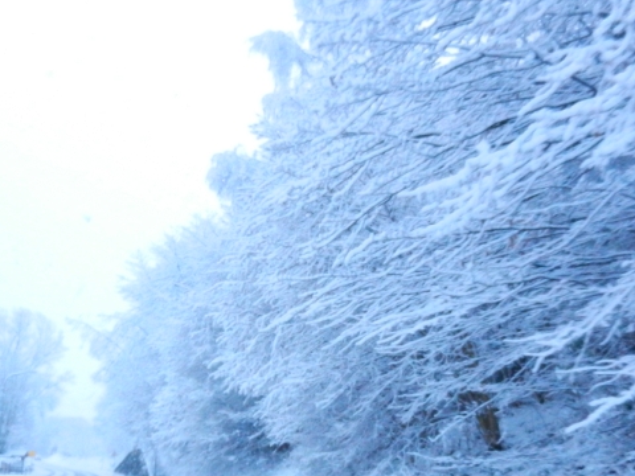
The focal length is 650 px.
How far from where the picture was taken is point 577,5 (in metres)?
5.51

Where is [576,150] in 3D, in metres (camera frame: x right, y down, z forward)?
(1.81, -0.61, 4.85)

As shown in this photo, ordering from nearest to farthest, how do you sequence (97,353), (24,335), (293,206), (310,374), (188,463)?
(293,206), (310,374), (188,463), (97,353), (24,335)

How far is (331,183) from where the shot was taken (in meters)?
6.69

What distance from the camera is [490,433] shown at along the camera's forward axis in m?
9.77

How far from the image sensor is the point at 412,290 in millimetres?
6445

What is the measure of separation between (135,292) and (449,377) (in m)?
21.6

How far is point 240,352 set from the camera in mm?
11796

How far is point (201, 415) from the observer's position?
59.9 feet

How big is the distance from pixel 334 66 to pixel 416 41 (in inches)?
47.3

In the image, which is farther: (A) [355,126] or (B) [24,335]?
(B) [24,335]

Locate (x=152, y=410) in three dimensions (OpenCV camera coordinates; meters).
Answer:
(-5.65, 5.92, 21.34)

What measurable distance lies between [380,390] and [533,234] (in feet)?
14.2

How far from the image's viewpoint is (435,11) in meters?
5.79

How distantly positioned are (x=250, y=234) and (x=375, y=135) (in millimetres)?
4017

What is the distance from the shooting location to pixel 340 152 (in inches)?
253

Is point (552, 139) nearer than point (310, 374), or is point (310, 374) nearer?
point (552, 139)

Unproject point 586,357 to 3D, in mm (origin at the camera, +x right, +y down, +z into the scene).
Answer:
(2641, 1198, 6593)

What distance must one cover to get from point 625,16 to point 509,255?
2.40 m

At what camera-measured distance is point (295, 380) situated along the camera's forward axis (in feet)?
31.3

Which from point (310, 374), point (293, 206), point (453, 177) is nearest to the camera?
point (453, 177)

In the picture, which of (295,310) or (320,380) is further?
(320,380)

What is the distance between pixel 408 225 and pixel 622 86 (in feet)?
11.8
